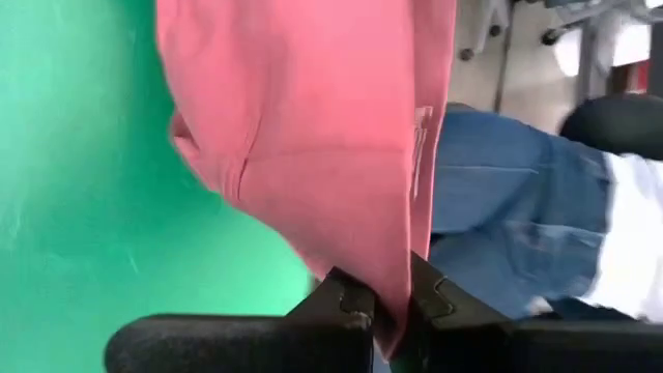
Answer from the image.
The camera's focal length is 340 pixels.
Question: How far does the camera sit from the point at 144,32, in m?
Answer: 0.173

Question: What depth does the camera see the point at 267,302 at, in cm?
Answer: 21.9

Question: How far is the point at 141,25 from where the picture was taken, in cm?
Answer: 17.2

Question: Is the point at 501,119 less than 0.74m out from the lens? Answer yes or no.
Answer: Yes.

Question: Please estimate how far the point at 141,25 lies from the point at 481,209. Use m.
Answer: 0.467

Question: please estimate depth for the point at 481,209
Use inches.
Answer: 19.5

